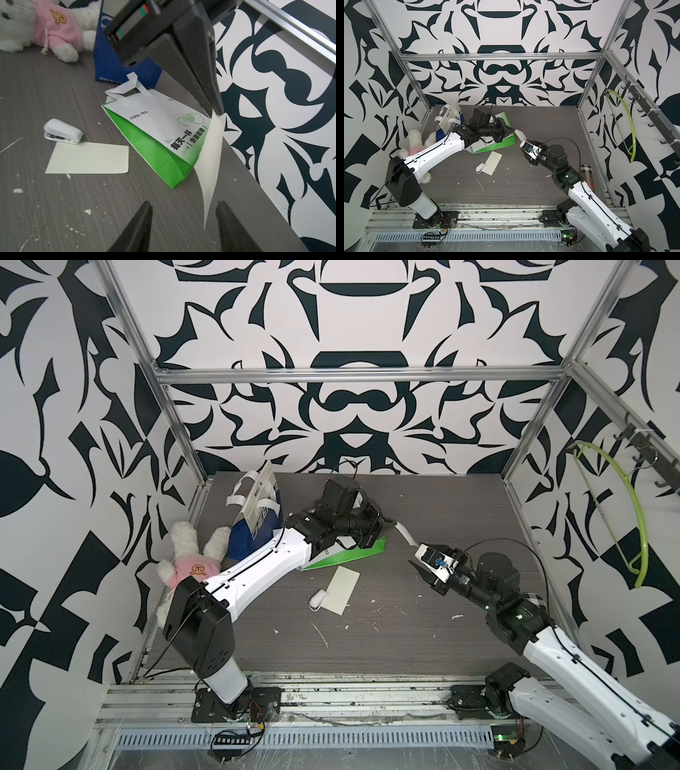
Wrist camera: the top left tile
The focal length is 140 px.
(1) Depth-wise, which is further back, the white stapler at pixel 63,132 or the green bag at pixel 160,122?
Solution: The green bag
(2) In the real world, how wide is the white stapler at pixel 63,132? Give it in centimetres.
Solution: 4.0 centimetres
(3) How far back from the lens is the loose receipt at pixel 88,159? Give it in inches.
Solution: 11.6 inches
